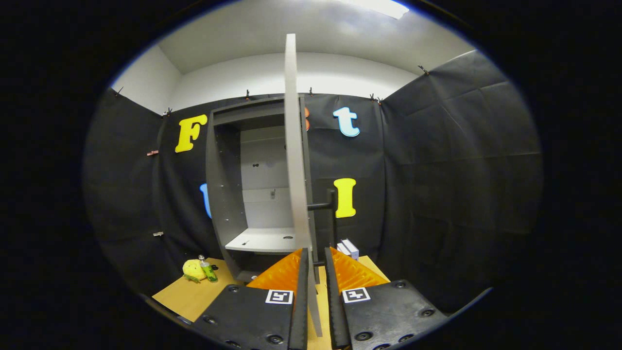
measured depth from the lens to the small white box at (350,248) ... 23.1 in
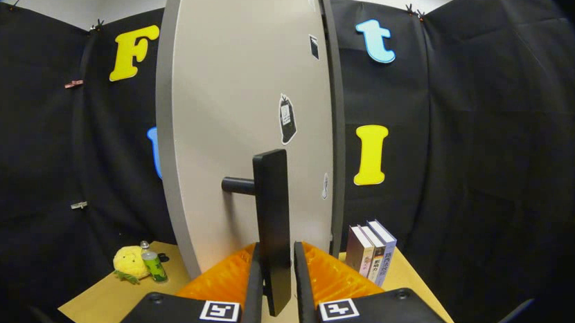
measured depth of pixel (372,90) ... 34.9 in
